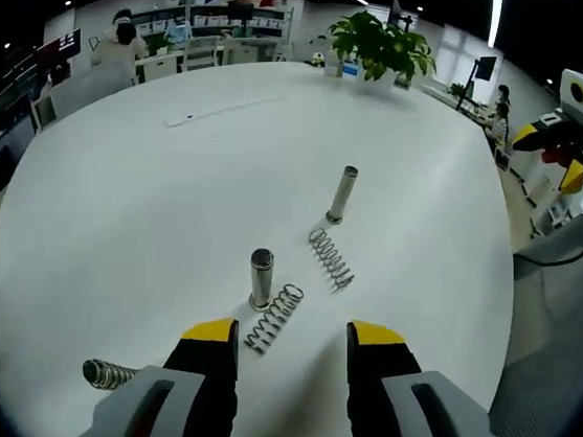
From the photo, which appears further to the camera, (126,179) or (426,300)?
(126,179)

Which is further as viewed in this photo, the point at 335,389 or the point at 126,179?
the point at 126,179

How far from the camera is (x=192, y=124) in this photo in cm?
33.0

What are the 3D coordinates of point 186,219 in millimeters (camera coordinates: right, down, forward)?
(-98, 0, 190)

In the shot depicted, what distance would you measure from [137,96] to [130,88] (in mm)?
236

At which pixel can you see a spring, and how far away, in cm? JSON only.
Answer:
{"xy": [272, 318], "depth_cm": 14.0}

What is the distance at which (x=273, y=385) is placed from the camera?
0.108m

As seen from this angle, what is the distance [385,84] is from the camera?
0.656m

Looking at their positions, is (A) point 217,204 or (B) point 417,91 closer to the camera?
(A) point 217,204

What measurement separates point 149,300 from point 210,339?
3.46 inches

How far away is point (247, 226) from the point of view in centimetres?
19.4

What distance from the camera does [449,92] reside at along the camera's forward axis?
2.740 meters

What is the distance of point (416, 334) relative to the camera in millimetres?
138

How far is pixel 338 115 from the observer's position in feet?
1.427

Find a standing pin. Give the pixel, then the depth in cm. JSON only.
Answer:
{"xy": [262, 274], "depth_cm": 10.8}

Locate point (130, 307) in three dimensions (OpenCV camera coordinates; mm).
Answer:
(-122, 66, 124)

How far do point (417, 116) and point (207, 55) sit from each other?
2720mm

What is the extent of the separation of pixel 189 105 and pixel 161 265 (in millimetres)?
399

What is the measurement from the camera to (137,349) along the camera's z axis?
4.12 inches
